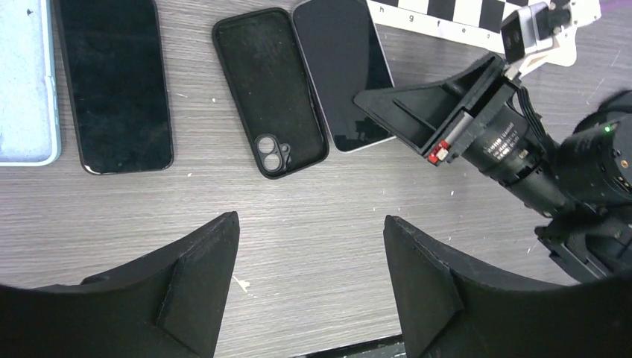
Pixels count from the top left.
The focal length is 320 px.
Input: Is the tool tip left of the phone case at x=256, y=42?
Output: No
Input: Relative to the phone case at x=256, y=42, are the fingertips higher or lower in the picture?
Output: In the picture, the fingertips appear lower than the phone case at x=256, y=42.
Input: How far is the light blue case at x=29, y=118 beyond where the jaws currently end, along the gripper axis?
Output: Approx. 11.5 centimeters.
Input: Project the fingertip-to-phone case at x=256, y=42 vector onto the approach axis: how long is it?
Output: About 20.6 centimeters, forward only.
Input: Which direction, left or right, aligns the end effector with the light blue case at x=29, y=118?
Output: Pretty sure it's left.
